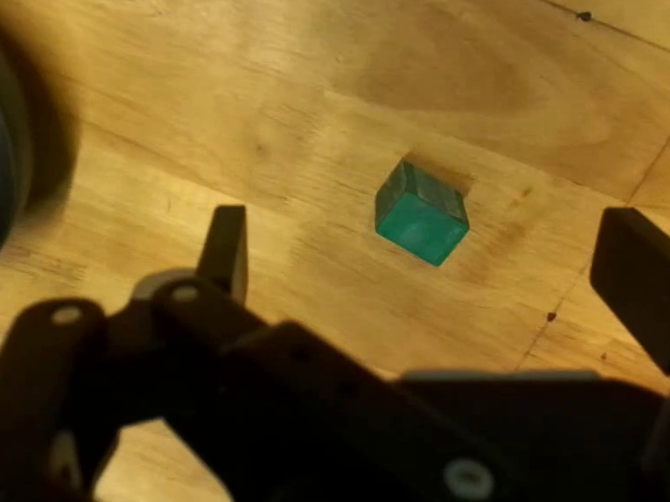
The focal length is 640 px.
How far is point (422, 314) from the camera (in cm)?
36.3
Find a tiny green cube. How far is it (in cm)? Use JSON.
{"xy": [420, 205], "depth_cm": 29.7}
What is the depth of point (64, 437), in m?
0.082
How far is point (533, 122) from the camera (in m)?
0.314
